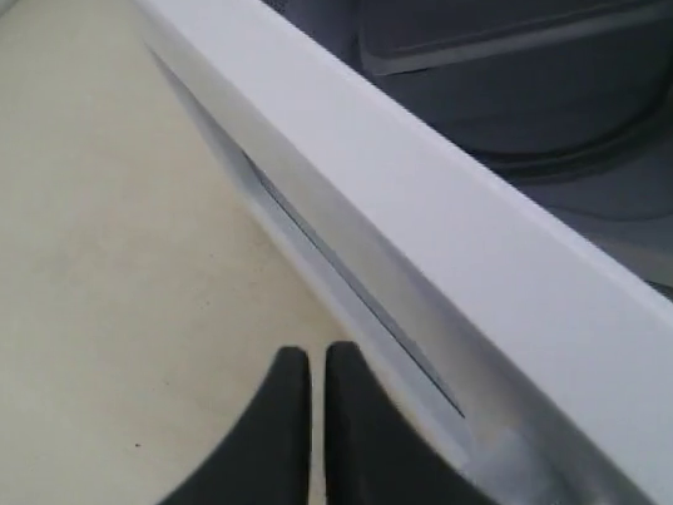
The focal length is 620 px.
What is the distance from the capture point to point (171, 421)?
0.43m

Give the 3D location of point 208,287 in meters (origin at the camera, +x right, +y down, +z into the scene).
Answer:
(-0.101, 0.028, 0.484)

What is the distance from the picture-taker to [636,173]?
0.38 metres

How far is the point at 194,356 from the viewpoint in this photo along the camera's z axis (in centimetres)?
45.1

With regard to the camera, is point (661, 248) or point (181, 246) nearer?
point (661, 248)

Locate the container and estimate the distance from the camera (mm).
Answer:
(518,13), 380 mm

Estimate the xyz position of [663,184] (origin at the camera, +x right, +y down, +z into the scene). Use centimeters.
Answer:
(19.0, -4.0, 36.8)

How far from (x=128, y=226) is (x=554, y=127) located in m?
0.36

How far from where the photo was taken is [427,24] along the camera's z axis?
400 mm

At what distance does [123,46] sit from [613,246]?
61.6cm

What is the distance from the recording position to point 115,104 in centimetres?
67.0

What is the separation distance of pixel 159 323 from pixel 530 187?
0.29m

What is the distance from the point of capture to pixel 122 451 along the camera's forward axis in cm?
42.3

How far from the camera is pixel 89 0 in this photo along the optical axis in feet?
2.76

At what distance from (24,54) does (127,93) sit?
0.787 feet

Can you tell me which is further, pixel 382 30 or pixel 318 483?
pixel 382 30

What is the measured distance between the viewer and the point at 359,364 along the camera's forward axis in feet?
0.36
